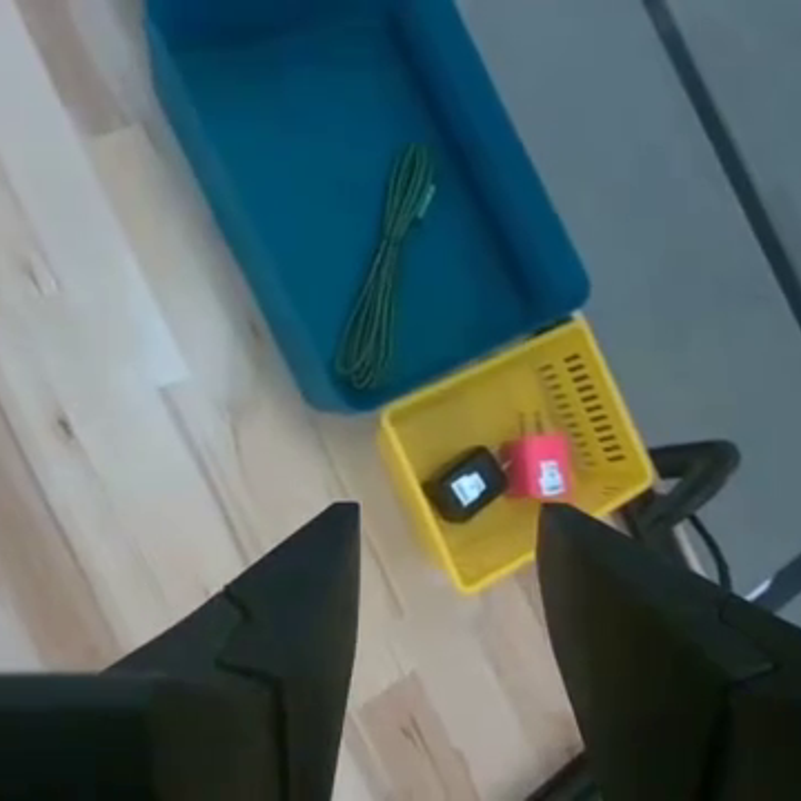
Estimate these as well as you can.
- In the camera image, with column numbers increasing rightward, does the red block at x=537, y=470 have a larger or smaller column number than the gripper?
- Larger
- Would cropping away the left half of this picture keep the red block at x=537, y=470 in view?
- Yes
